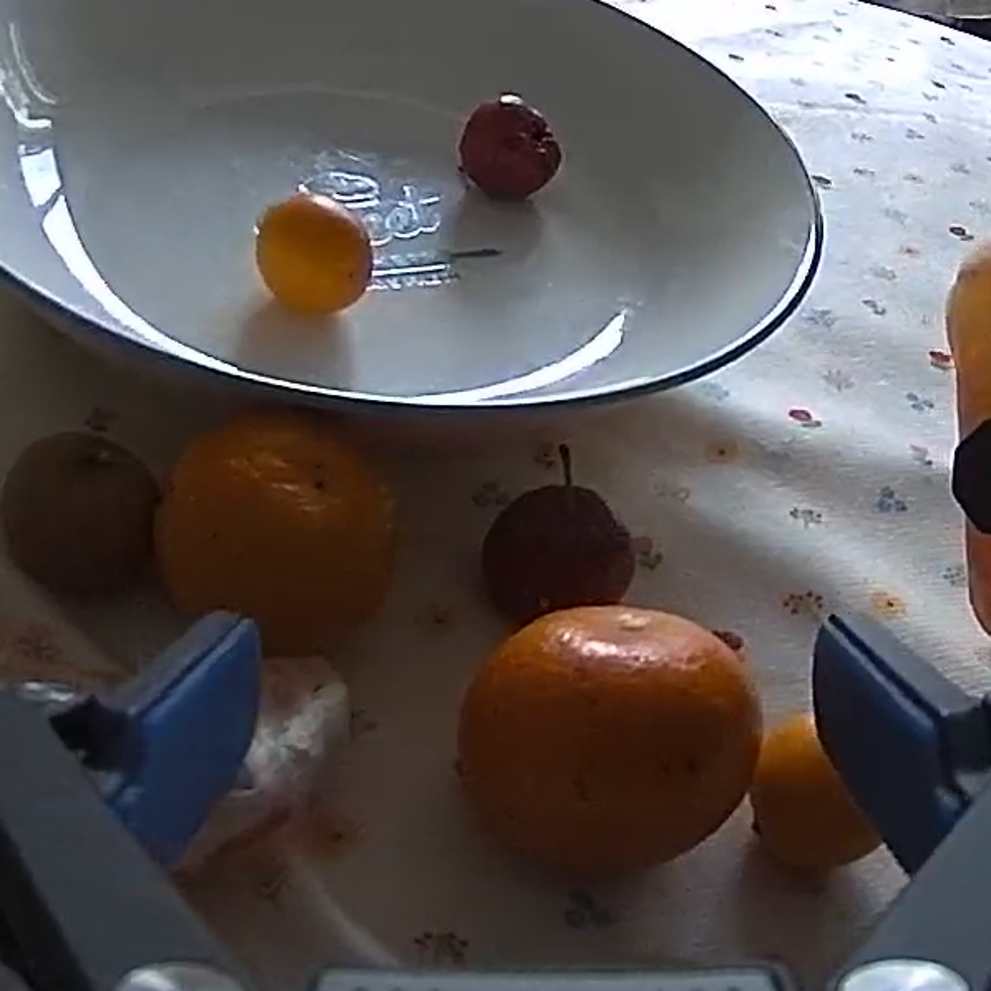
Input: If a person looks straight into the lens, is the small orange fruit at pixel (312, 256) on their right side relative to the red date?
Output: yes
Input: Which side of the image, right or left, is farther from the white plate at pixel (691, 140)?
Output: left
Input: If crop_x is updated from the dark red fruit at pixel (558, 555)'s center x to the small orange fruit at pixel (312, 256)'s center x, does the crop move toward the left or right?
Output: left
